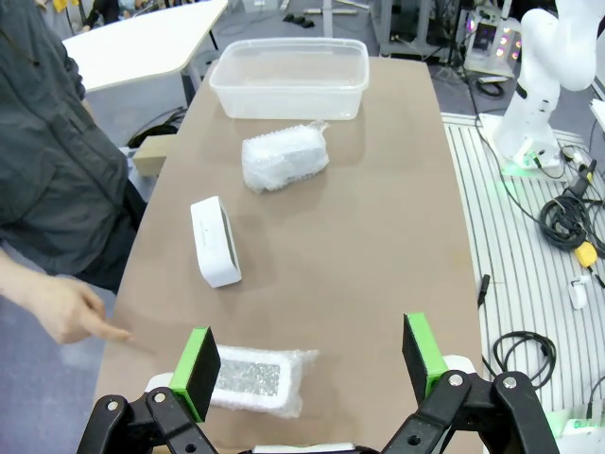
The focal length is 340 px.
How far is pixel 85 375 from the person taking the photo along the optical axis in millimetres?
1319

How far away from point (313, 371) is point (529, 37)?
2.527ft

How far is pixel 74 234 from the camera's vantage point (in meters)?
0.58

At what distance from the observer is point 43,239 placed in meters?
0.54

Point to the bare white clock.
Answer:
(216, 241)

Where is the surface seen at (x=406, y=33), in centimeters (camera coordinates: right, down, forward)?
(82.3, -161.0, 238.4)

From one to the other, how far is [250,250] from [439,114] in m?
0.53

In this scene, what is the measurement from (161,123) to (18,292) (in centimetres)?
206.2

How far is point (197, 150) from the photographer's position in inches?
27.13

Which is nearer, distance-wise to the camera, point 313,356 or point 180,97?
point 313,356

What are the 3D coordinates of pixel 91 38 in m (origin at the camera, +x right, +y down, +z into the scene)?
(-0.947, -0.857, 1.134)

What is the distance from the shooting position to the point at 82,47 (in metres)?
1.09

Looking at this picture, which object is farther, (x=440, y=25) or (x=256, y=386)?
(x=440, y=25)

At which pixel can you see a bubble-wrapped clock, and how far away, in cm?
[252, 381], 40.3 cm

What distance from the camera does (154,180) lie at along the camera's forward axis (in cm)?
172.9

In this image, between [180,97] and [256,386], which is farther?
[180,97]

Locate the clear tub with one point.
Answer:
[289,78]

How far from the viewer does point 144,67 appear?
0.90 meters

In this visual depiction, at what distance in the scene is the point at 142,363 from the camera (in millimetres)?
469

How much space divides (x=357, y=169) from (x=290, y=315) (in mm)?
304
